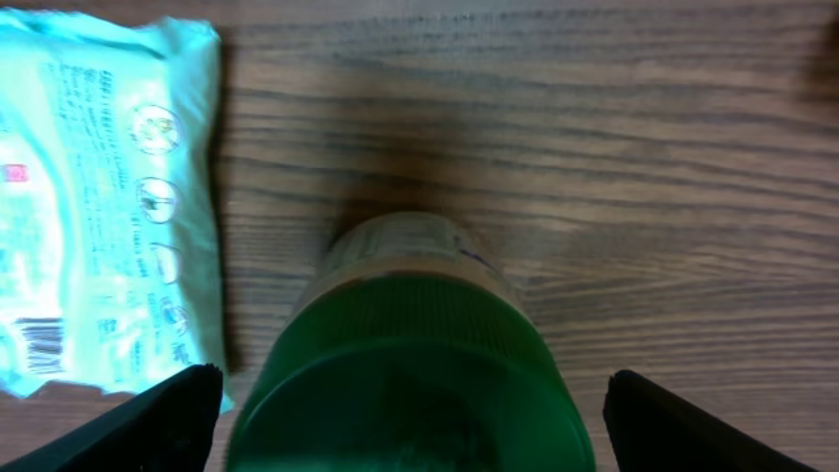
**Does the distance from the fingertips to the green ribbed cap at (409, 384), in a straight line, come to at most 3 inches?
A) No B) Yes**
B

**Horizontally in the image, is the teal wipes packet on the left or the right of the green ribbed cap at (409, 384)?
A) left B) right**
A

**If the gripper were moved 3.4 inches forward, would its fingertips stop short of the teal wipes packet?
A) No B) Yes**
A

